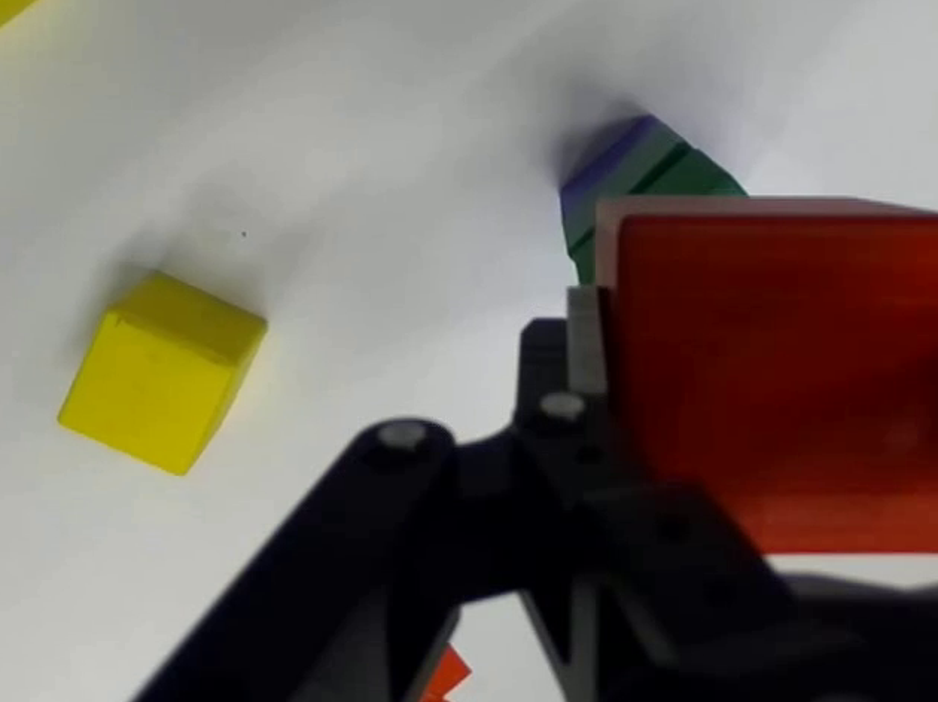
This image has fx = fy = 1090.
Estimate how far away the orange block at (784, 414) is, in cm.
15.5
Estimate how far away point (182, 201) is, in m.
0.410
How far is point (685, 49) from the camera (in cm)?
40.8
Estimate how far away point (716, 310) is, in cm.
15.2
